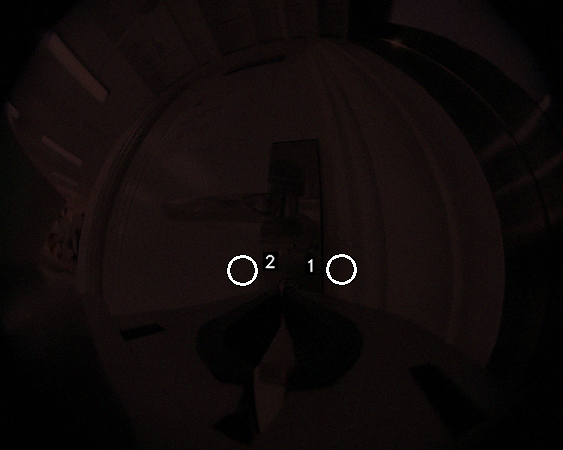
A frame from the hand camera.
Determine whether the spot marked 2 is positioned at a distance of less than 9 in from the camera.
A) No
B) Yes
B) Yes
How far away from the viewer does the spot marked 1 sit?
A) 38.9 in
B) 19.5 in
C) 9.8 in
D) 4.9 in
D) 4.9 in
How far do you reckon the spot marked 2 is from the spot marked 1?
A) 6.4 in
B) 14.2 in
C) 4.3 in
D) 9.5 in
C) 4.3 in
